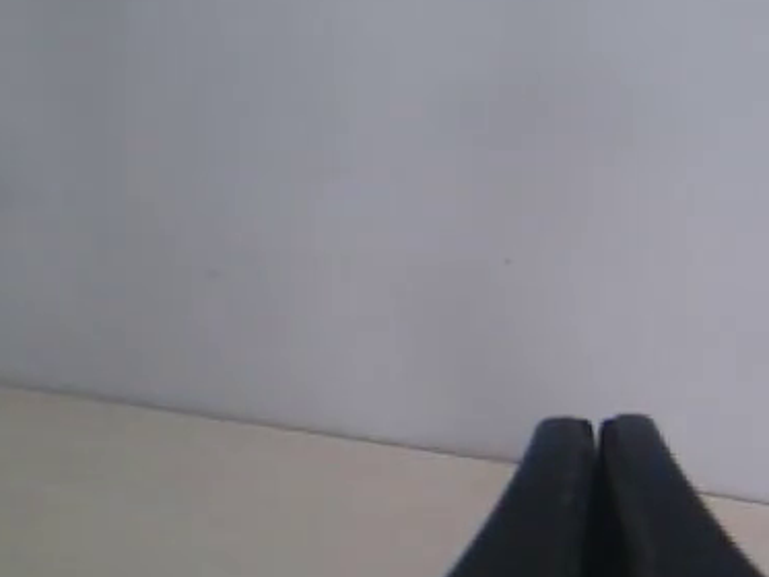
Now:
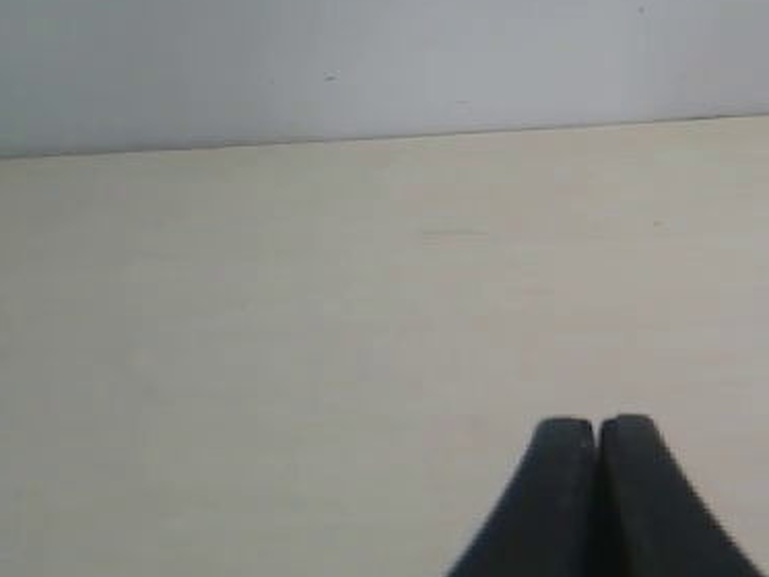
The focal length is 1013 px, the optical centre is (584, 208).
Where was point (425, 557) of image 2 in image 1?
out of view
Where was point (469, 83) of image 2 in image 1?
[761, 458]
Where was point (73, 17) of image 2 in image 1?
[439, 338]
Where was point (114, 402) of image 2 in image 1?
out of view
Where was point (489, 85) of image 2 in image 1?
out of view
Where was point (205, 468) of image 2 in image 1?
out of view
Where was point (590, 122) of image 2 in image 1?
out of view
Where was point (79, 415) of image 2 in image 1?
out of view
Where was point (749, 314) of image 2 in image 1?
out of view
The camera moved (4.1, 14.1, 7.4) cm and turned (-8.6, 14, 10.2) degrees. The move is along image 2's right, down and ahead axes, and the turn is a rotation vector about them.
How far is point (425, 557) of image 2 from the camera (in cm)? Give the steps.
In image 1: out of view, so can't triangulate
Estimated depth ≈ 36.6 cm
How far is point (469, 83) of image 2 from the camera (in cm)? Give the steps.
In image 1: (761, 458)
Lens distortion: small
Without the rotation = (761, 458) rotated by (8.6, -14, -10.2) degrees = (538, 287)
Shift in y = 287 − 83 = 204 px
Pixels from centre = 287 − 208 = 79 px
Depth = (focal length × move down − pixels from centre × move ahead) ÷ shift = (1013 × 14.1 − 79 × 7.4) ÷ 204 = (14283.3 − 584.6) ÷ 204 = 13698.7 ÷ 204 = 67.2 cm
